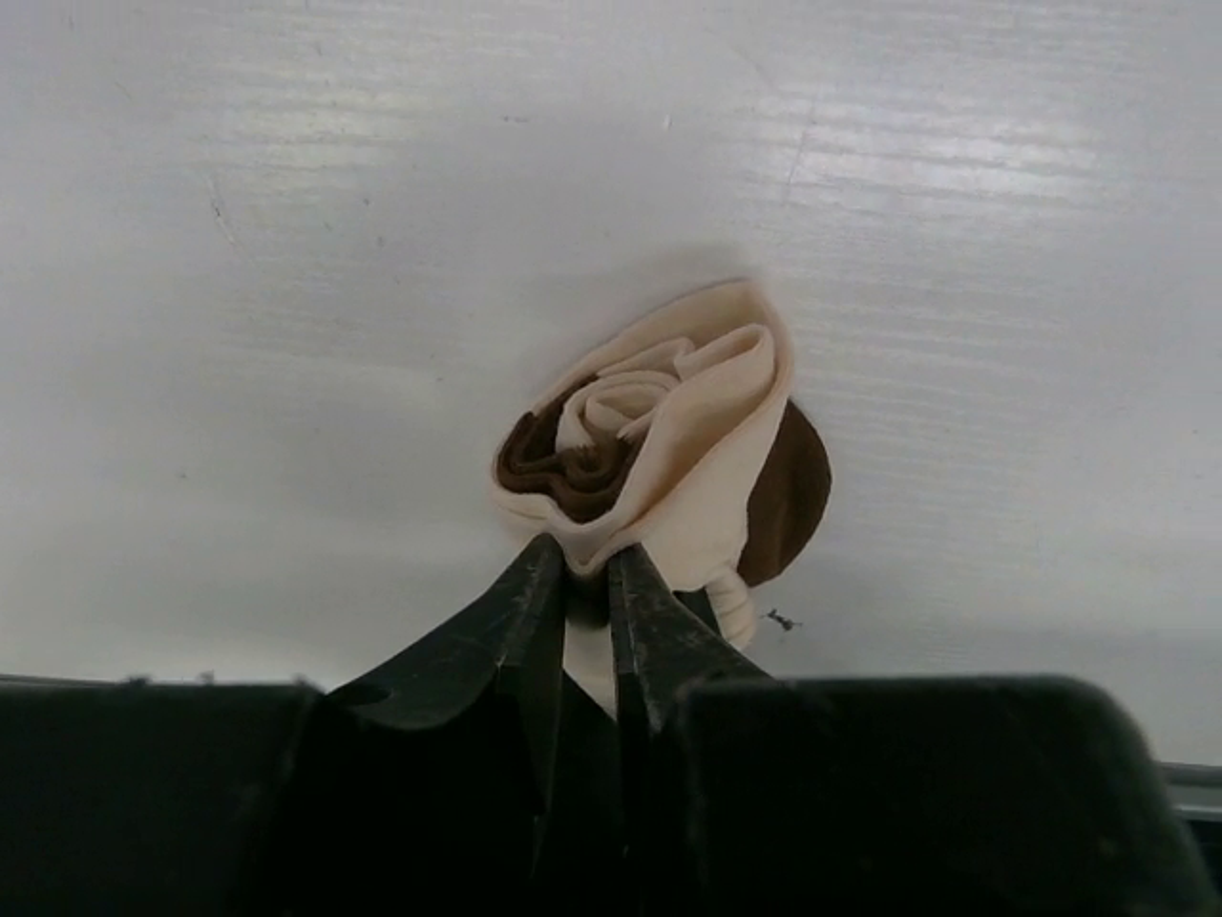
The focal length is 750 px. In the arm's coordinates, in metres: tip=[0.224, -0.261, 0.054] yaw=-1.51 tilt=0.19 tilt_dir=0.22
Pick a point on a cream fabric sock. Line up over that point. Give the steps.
Cream fabric sock: at (694, 383)
Going straight down, the gripper lands at: (586, 550)
Gap right in the picture: about 0.021 m
Gap up in the picture: about 0.029 m
Picture right, in the arm's axes = (cos(yaw), sin(yaw)) = (cos(-1.51), sin(-1.51)) = (0.061, -0.998)
Picture up, in the arm's axes = (-sin(yaw), cos(yaw)) = (0.998, 0.061)
Move = gap right * picture right + gap up * picture up = 0.021 * (0.061, -0.998) + 0.029 * (0.998, 0.061) = (0.030, -0.019) m
New position = tip + move = (0.224, -0.261) + (0.030, -0.019) = (0.254, -0.280) m
Distance to move = sqrt(0.030^2 + (-0.019)^2) = 0.036 m
Already lined up (within 0.02 m)? 0.036 >= 0.02, so no
